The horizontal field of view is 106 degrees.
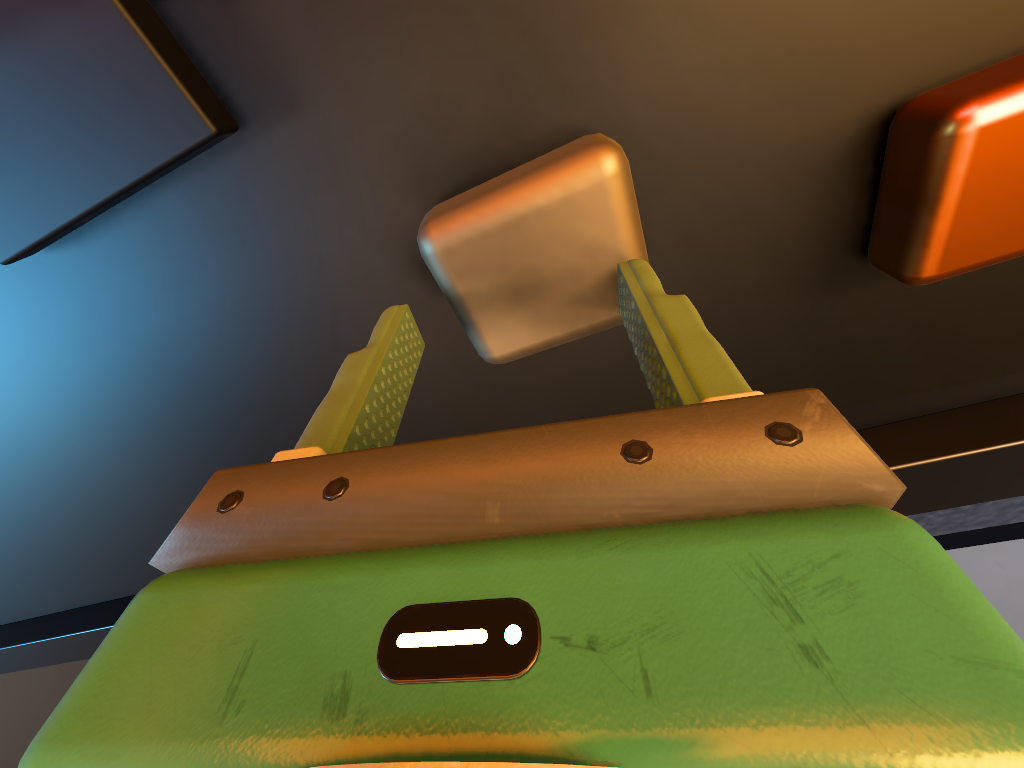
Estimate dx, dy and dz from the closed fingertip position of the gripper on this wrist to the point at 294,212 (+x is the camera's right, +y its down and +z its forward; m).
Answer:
(-0.089, -0.040, 0.008)

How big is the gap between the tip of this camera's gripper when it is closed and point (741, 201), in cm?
10.0

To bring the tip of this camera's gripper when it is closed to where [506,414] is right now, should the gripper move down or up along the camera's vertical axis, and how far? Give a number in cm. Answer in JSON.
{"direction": "down", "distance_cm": 4.8}

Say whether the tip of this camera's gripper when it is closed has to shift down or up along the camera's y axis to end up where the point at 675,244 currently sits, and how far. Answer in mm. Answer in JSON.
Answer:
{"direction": "up", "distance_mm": 30}

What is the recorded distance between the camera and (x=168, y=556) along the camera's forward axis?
0.064 meters

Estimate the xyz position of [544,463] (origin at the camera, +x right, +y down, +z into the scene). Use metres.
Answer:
(0.005, 0.013, 0.062)

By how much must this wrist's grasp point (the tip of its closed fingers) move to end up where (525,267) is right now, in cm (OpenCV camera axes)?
(0.4, -1.2, -1.1)

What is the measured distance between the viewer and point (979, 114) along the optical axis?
11.2 centimetres

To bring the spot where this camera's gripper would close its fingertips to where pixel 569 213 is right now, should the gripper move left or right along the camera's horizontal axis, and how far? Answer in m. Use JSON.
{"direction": "right", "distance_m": 0.018}

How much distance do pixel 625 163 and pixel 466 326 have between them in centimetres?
7.9

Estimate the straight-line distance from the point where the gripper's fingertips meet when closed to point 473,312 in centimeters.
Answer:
1.6

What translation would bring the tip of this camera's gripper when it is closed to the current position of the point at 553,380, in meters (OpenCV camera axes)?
(0.022, 0.028, 0.064)

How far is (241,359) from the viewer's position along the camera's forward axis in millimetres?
206

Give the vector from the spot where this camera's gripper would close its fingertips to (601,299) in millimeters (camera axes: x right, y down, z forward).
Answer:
(33, -2, -3)

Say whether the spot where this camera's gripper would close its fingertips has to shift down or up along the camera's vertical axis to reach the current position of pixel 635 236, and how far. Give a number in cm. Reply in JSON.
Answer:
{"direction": "up", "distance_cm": 2.1}

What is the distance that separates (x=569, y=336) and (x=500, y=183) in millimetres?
62

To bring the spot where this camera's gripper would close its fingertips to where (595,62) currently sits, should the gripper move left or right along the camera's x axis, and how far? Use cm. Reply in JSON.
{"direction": "right", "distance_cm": 2.7}

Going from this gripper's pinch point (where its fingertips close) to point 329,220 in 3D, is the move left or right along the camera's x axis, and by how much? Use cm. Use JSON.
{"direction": "left", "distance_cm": 7.6}

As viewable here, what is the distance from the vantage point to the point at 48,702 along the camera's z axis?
1580 millimetres

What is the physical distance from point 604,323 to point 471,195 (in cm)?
6.8
